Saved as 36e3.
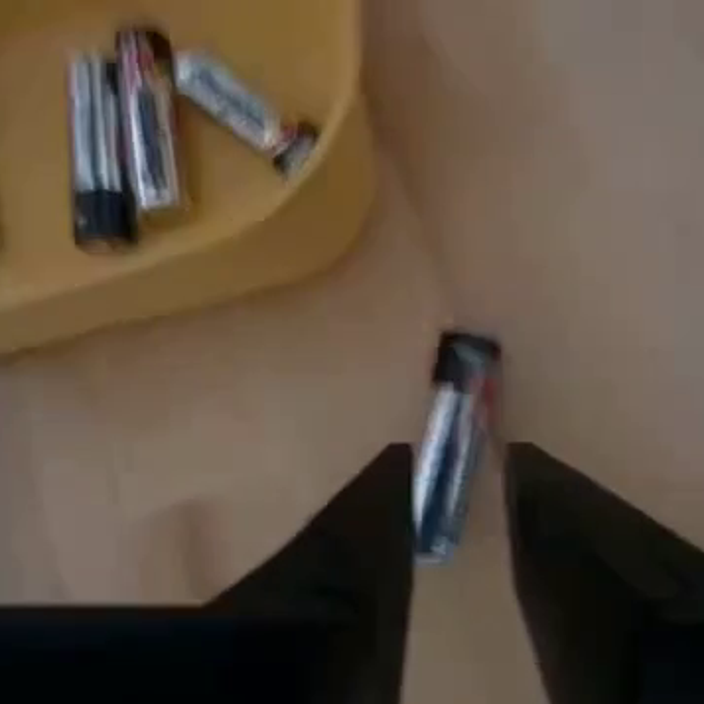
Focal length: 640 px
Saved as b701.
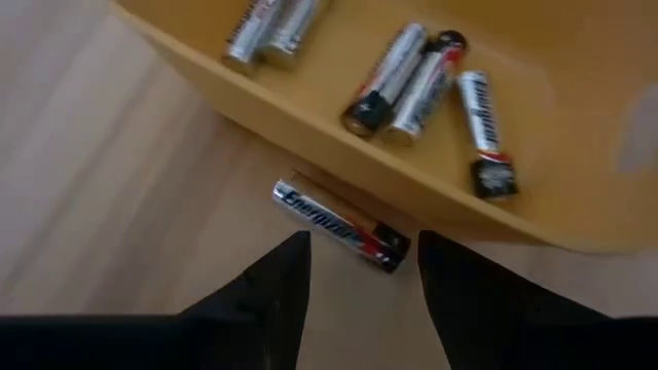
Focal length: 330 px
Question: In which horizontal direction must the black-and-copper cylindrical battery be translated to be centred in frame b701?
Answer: Left.

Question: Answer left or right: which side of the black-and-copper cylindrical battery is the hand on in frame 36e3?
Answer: Right.

